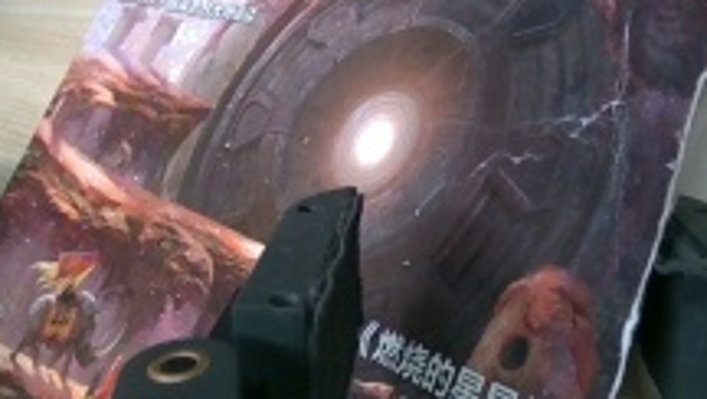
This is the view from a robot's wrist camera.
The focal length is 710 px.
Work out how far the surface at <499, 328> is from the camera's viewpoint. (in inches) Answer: 3.7 in
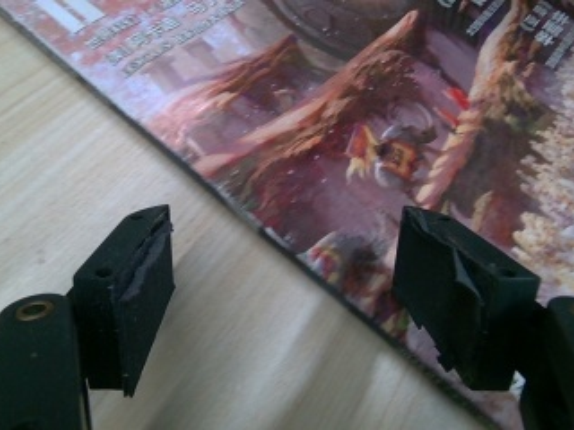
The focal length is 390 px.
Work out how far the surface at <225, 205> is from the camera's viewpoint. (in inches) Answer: 4.7 in
